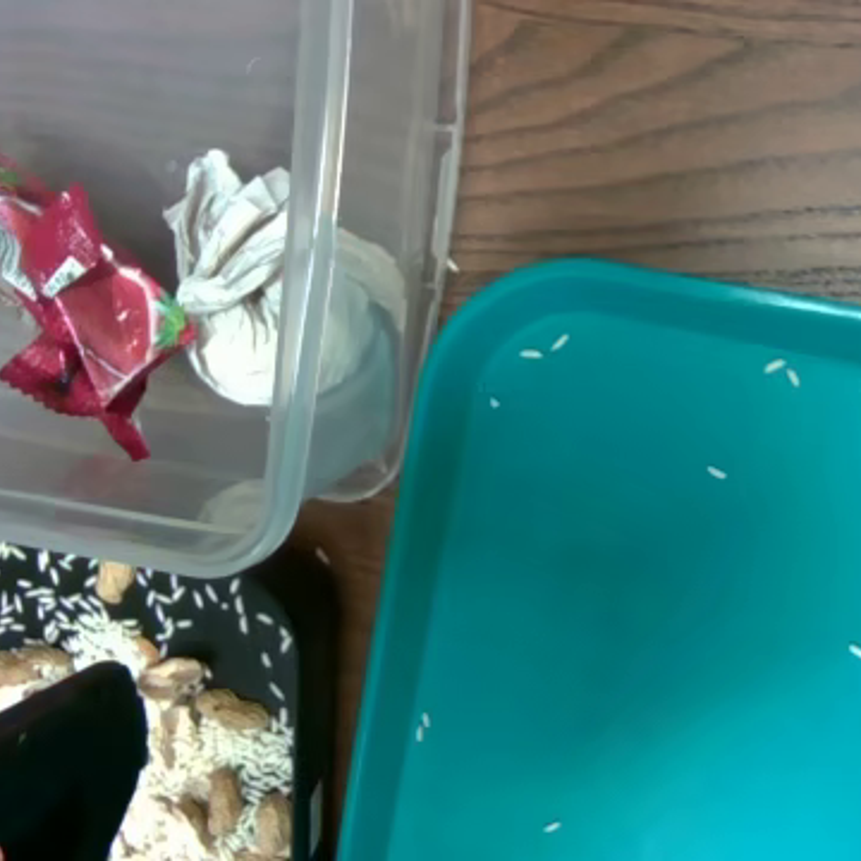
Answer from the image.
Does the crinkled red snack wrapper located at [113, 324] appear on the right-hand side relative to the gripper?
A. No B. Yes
A.

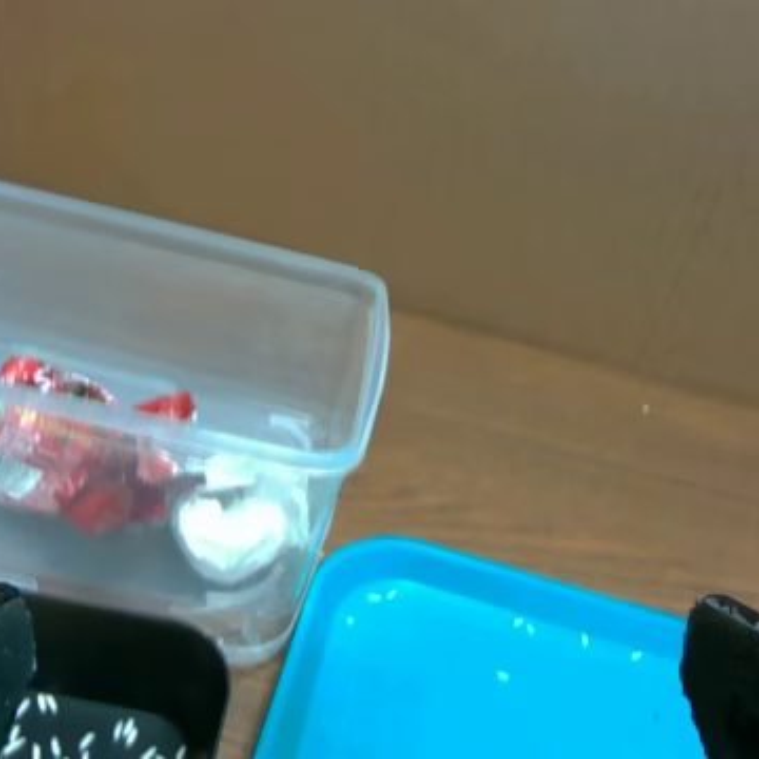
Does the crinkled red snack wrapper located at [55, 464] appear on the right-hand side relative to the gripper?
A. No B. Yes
A.

